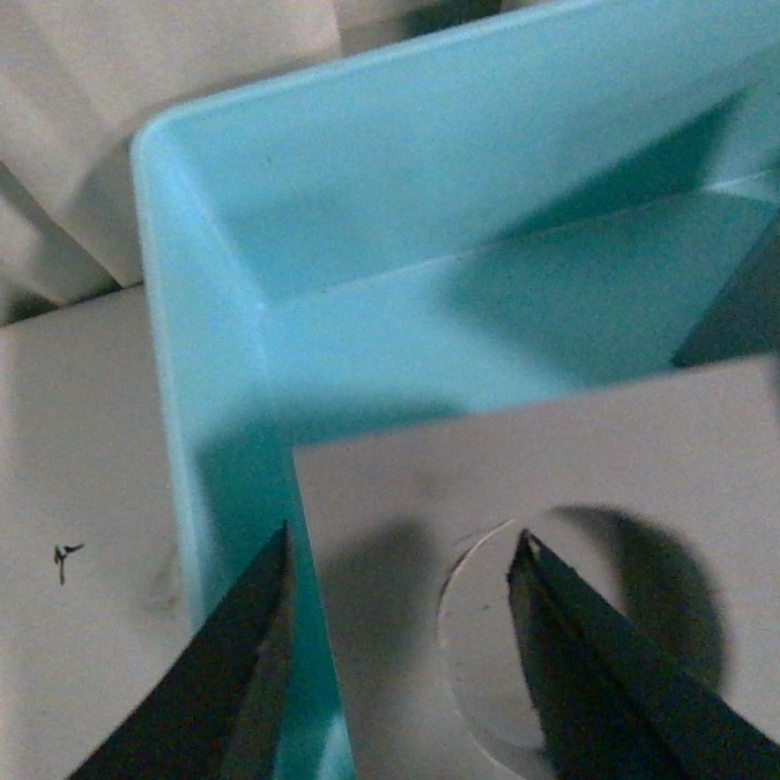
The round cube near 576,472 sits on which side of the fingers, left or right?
Right.
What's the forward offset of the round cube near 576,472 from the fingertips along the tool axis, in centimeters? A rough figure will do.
3cm.
